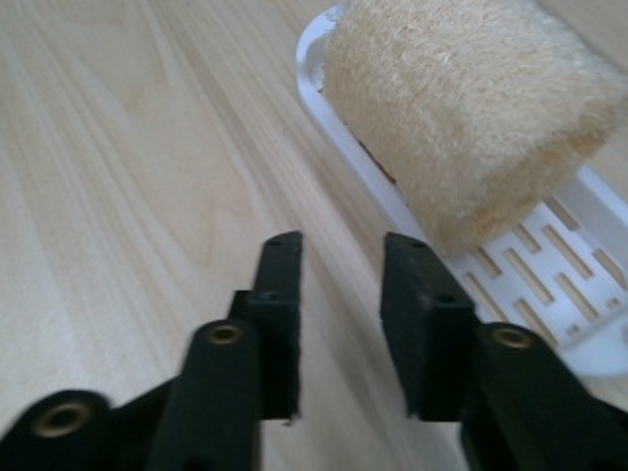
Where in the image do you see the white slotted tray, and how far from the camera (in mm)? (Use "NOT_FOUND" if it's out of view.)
(574, 285), 146mm
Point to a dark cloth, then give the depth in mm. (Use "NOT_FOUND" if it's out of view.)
NOT_FOUND
